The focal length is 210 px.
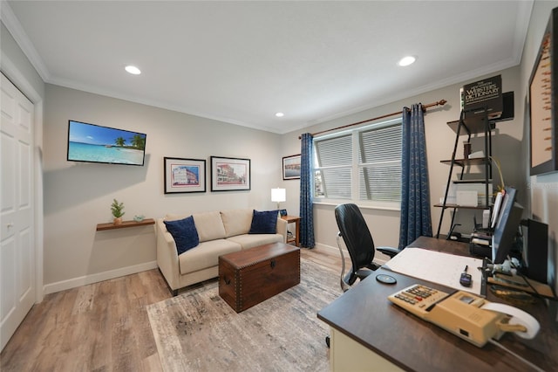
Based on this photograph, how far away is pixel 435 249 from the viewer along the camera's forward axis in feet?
5.31

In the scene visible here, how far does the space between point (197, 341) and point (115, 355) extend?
0.59 meters

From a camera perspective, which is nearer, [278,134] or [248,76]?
[248,76]

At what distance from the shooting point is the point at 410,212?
278cm

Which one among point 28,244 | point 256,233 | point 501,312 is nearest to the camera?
point 501,312

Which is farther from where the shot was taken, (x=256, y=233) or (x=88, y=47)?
(x=256, y=233)

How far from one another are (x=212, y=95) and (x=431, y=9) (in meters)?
2.53

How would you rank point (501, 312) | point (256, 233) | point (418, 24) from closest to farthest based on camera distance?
1. point (501, 312)
2. point (418, 24)
3. point (256, 233)

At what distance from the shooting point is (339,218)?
1.60 m

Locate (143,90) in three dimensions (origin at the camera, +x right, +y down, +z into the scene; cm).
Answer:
(-182, -128, 282)

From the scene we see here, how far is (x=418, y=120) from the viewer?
2.76m

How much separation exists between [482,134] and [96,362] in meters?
4.18

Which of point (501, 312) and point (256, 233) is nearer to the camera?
point (501, 312)

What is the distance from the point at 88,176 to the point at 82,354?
2.03m

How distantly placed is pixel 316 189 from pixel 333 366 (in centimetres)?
359

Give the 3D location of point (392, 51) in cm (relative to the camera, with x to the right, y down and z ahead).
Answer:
(110, -130, 203)

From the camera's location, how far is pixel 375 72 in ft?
7.96

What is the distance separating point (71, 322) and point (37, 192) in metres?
1.40

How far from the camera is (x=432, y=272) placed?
117 centimetres

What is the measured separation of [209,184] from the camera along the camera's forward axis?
12.4ft

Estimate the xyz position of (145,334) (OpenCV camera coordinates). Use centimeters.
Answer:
(-116, 128, 182)

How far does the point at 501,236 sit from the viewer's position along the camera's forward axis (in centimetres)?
96

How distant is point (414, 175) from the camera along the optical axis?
276 cm
